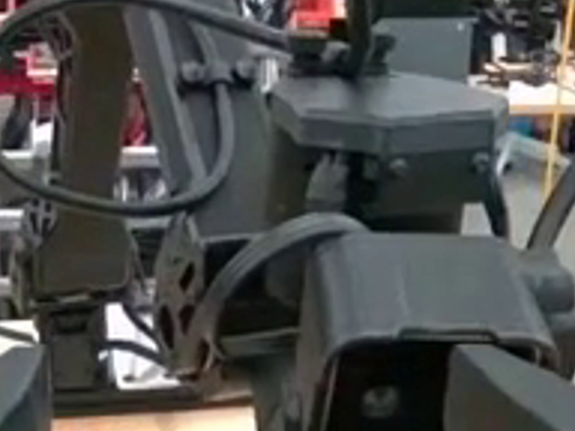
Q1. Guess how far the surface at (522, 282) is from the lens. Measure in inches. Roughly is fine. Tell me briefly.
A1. Looks like 9 inches.

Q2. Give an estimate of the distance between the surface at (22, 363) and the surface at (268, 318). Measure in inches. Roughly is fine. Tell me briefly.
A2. Around 8 inches, point to point.

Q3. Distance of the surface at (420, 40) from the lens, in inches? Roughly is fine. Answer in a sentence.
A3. The camera is 95 inches from the surface at (420, 40).

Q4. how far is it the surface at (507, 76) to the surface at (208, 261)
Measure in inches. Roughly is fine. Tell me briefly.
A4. Straight line: 97 inches.

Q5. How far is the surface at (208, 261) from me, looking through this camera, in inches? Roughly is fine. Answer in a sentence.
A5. I'd estimate 12 inches.

